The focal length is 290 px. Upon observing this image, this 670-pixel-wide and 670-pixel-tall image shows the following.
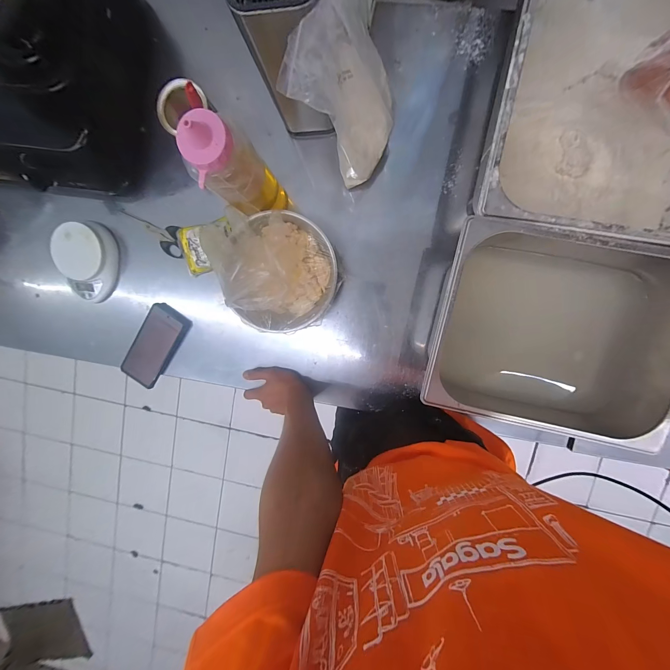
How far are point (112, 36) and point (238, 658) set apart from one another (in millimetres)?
785

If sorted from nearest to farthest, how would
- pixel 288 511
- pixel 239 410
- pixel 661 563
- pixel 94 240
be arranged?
pixel 661 563, pixel 288 511, pixel 94 240, pixel 239 410

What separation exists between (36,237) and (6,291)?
133 mm

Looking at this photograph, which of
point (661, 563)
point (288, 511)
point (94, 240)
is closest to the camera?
point (661, 563)

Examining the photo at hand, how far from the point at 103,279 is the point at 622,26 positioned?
96.8 centimetres

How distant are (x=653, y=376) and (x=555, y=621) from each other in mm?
420

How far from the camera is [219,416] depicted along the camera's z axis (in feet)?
5.66

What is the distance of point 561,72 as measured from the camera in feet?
1.51

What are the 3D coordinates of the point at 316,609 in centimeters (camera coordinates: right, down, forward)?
(-1.3, 19.8, 20.9)

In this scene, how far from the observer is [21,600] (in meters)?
1.57

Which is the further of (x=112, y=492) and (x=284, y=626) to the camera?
(x=112, y=492)

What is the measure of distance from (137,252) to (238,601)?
596 mm

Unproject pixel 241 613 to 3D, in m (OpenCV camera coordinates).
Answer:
(-0.069, 0.206, 0.214)

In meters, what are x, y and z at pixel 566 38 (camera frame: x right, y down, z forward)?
(0.364, -0.466, 0.454)

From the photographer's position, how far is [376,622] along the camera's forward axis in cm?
19.5

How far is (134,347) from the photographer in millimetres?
578

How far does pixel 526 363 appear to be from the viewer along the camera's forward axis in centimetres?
46.6

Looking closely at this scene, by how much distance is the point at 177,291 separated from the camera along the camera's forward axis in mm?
581

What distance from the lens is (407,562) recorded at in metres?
0.23

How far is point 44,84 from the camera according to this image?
0.45 meters

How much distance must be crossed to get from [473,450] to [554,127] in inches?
20.49

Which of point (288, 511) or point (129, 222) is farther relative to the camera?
point (129, 222)

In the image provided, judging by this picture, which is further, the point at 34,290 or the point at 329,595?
the point at 34,290
